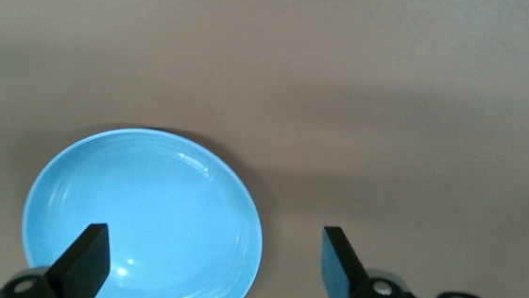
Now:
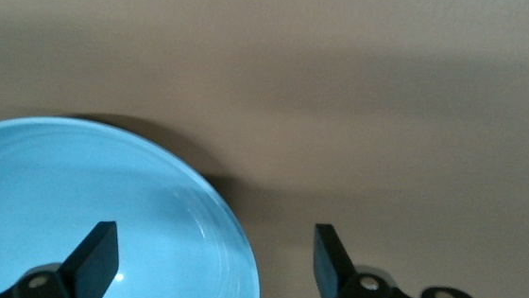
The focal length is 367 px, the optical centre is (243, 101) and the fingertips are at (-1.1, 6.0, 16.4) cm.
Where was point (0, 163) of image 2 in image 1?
[93, 161]
